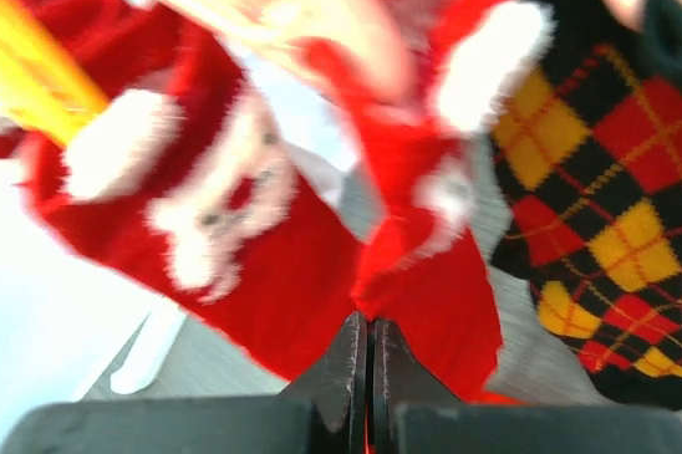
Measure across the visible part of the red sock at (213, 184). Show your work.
Real size ≈ 6.0 cm
Opposite edges: (151, 287), (263, 102)
Size in pixels = √((263 - 151)² + (287 - 102)²) = 216 px
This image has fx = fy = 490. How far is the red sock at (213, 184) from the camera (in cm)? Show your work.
Distance from the camera = focal length · real size / size in pixels = 490 · 6.0 / 216 = 13.6 cm
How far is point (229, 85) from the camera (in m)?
0.13
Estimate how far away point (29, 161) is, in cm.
10.8
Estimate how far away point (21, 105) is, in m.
0.11
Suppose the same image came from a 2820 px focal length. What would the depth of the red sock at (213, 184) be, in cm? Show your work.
Distance from the camera = focal length · real size / size in pixels = 2820 · 6.0 / 216 = 78.3 cm
